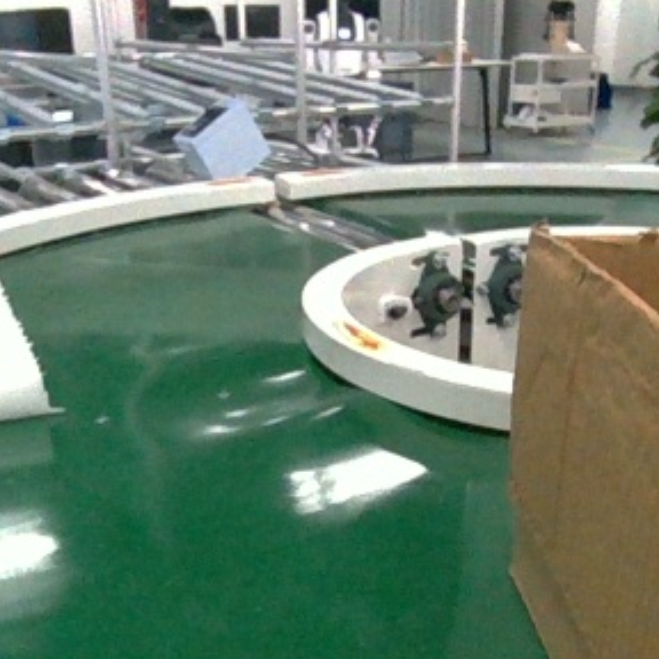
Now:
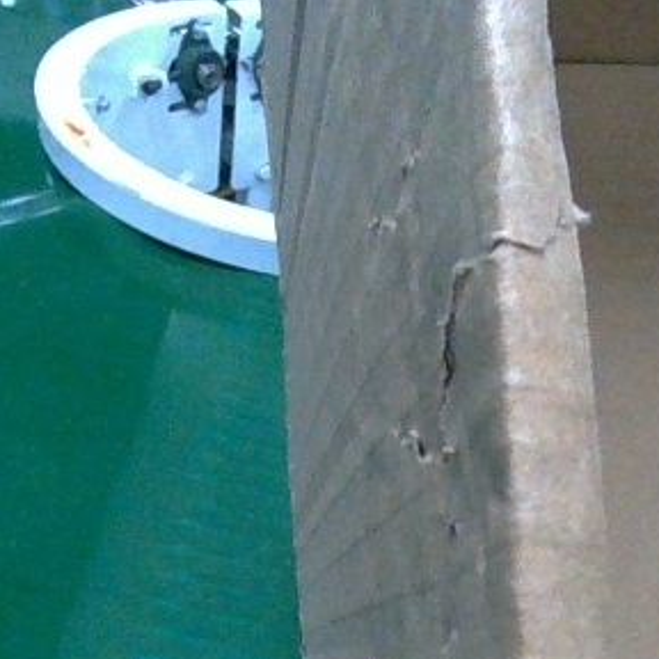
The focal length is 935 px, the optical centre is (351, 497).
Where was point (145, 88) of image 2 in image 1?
[391, 313]
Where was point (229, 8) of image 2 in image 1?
[463, 240]
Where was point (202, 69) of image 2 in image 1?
[443, 294]
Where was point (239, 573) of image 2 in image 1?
out of view
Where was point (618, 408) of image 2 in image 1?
out of view
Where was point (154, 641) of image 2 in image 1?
out of view
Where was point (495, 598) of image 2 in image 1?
moved
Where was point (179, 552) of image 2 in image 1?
out of view
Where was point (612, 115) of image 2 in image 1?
out of view
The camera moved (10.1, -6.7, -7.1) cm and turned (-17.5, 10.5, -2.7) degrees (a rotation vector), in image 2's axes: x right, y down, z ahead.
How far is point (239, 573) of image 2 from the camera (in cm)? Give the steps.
In image 1: out of view, so can't triangulate
Estimated depth ~ 52.0 cm
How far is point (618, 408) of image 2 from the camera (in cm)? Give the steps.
In image 1: out of view, so can't triangulate
Estimated depth ~ 27.1 cm
